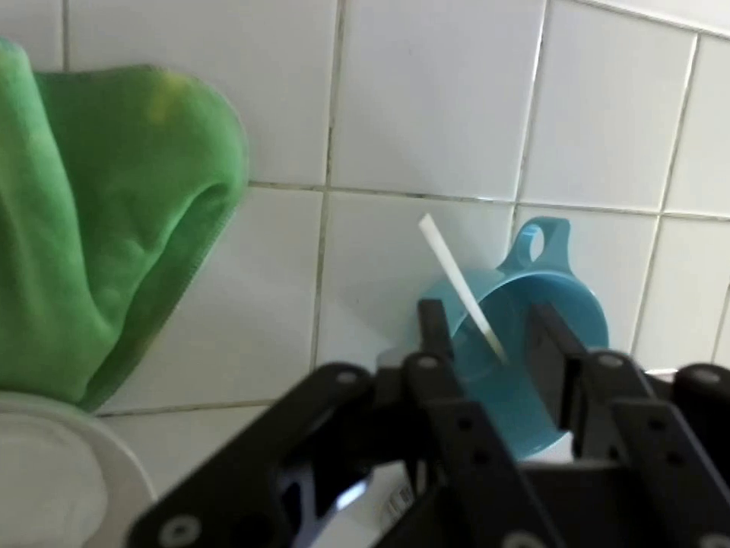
(1) Please report the distance between the lens and the spot at (313, 195).
Solution: The depth is 27.3 centimetres.
(2) Please report the distance between the lens and the spot at (661, 140).
Solution: The depth is 33.6 centimetres.
(3) Please report the distance between the lens and the spot at (261, 101).
Solution: The depth is 25.5 centimetres.
(4) Please report the distance between the lens and the spot at (326, 340).
Solution: The depth is 29.4 centimetres.
(5) Please report the distance between the lens and the spot at (621, 411).
Solution: The depth is 9.8 centimetres.
(6) Please report the distance between the lens and the spot at (630, 430).
Solution: The depth is 9.3 centimetres.
